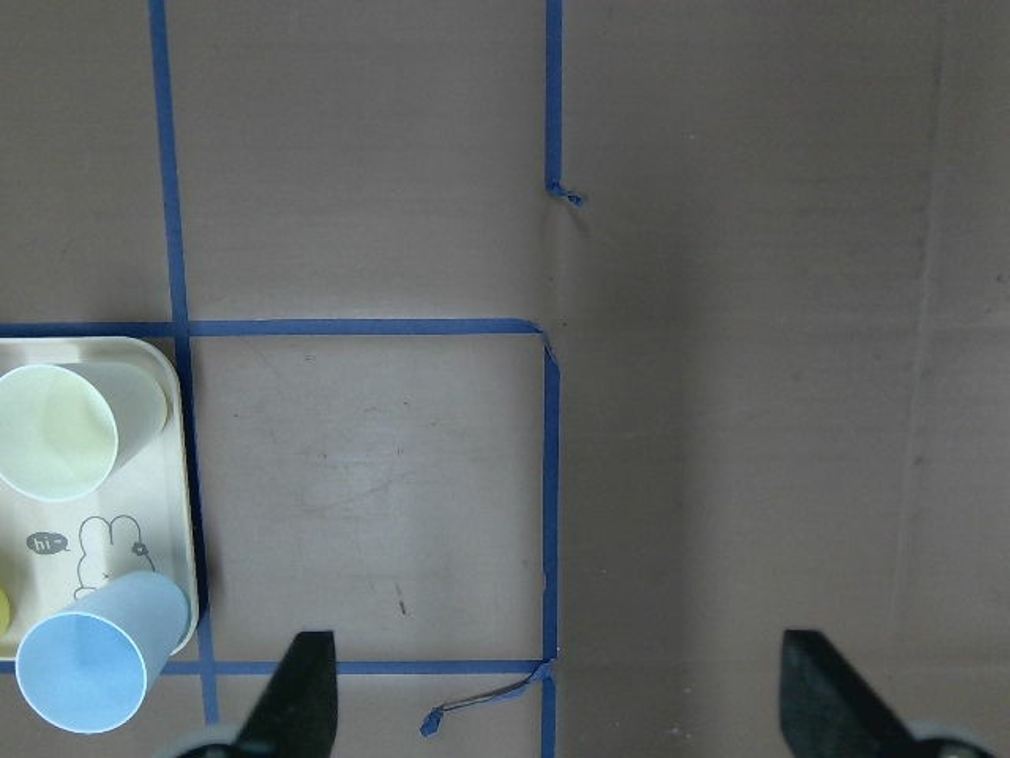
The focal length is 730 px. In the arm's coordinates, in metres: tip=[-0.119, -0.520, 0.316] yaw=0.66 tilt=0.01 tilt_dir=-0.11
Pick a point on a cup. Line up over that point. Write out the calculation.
Cup: pixel (89, 662)
Spot straight below the gripper: (528, 411)
Error right in the image ≈ -0.286 m
Error up in the image ≈ -0.150 m
Image right, in the arm's axes = (cos(yaw), sin(yaw)) = (cos(0.66), sin(0.66)) = (0.790, 0.613)
Image up, in the arm's axes = (-sin(yaw), cos(yaw)) = (-0.613, 0.790)
Move = error right · image right + error up · image up = -0.286 · (0.790, 0.613) + (-0.150) · (-0.613, 0.790) = (-0.134, -0.294) m
Target = tip + move = (-0.119, -0.520) + (-0.134, -0.294) = (-0.253, -0.814) m
Length of the move = √((-0.134)² + (-0.294)²) = 0.323 m
Lined up already (within 0.02 m)? 0.323 ≥ 0.02, so no
